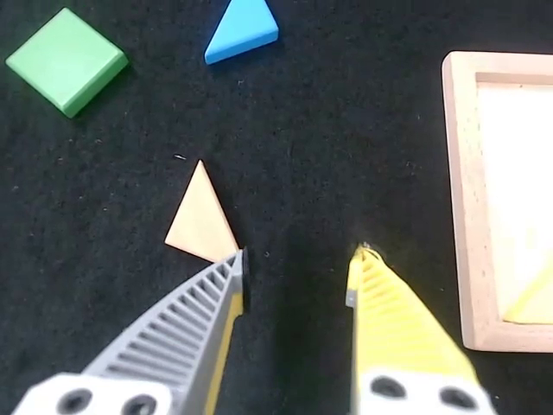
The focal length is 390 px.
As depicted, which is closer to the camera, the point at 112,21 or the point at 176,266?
the point at 176,266

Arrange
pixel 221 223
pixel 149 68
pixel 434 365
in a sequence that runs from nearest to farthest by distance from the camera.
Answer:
1. pixel 434 365
2. pixel 221 223
3. pixel 149 68

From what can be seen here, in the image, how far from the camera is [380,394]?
0.252ft

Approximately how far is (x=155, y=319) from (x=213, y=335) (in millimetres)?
15

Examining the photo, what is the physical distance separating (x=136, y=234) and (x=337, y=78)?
0.106 metres

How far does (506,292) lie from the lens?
14.7cm

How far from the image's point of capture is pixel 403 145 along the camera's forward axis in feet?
0.537

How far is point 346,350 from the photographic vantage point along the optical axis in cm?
14.5

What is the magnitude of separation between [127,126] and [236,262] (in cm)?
8.0

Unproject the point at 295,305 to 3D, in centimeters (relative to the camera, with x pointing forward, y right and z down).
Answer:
(14.9, 1.1, 3.9)

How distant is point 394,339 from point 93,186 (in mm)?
126

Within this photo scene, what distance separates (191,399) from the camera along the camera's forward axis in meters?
0.079

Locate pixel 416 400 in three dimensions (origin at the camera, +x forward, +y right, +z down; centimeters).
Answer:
(7.3, 2.8, 3.7)

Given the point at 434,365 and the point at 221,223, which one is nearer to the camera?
the point at 434,365

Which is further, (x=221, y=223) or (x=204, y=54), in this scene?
(x=204, y=54)

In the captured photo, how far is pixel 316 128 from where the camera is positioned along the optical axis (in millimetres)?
165

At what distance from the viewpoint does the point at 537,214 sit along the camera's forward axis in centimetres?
15.5

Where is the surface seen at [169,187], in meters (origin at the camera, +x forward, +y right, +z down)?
(0.159, -0.039, -0.006)

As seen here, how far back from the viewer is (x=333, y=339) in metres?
0.146

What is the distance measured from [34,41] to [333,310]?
0.163 m

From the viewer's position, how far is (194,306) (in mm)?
106

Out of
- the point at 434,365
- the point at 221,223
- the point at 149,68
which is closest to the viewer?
the point at 434,365

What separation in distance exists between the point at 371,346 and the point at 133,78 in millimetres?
142
